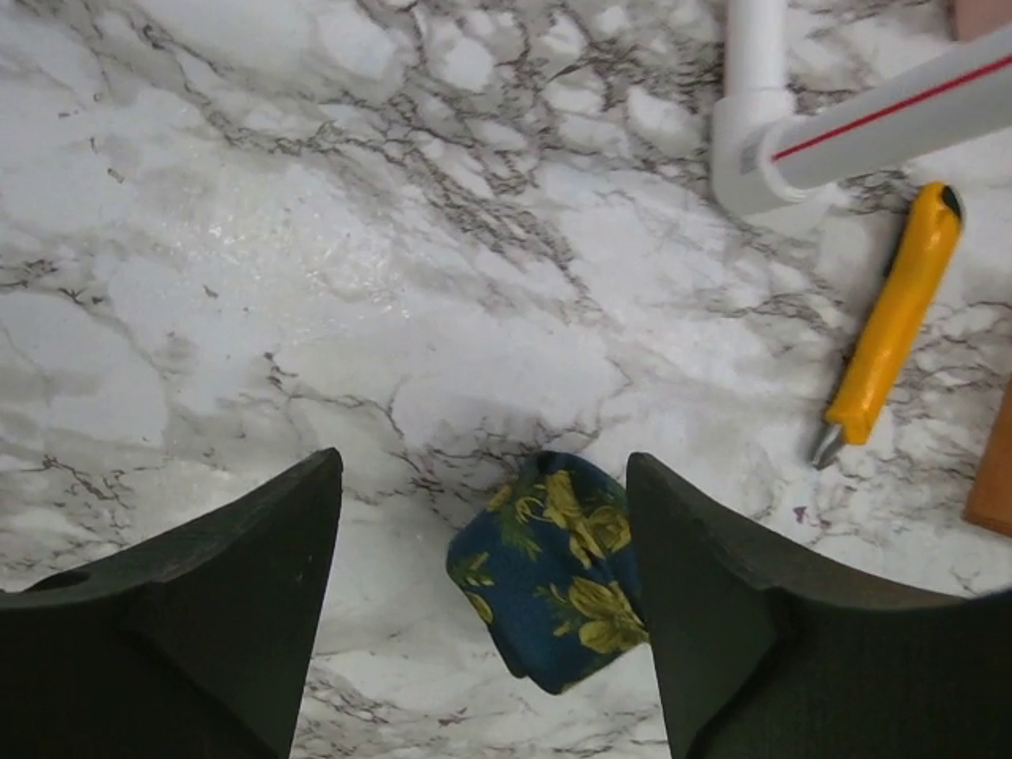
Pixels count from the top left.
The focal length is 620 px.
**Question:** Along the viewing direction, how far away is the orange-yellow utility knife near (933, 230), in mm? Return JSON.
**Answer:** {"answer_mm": 286}

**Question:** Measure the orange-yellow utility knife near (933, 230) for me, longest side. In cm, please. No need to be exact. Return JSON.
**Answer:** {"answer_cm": 13}

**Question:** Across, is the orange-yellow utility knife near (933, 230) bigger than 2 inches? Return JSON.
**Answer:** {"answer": false}

